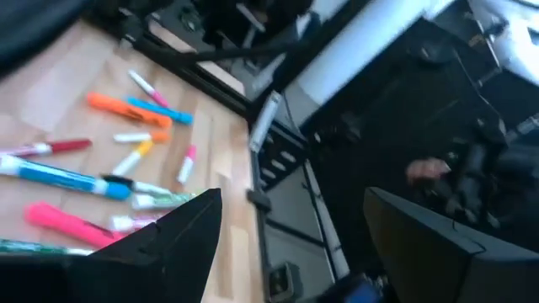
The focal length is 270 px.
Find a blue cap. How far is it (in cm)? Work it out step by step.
Pixel: (119, 192)
Opposite edges: (107, 188), (129, 194)
Apparent size = sqrt((129 - 107)^2 + (194 - 188)^2) = 23 px
Real size ≈ 2.5 cm
Distance from the camera = focal length * real size / apparent size = 270 * 2.5 / 23 = 29.3 cm
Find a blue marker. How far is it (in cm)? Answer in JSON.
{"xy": [34, 172], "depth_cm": 26.8}
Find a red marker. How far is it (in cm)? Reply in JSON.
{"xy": [44, 147], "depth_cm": 29.4}
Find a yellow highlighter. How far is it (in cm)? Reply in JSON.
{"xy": [128, 163], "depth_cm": 35.9}
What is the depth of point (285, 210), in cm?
216.6
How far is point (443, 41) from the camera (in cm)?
224.5
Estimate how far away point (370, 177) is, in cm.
230.9
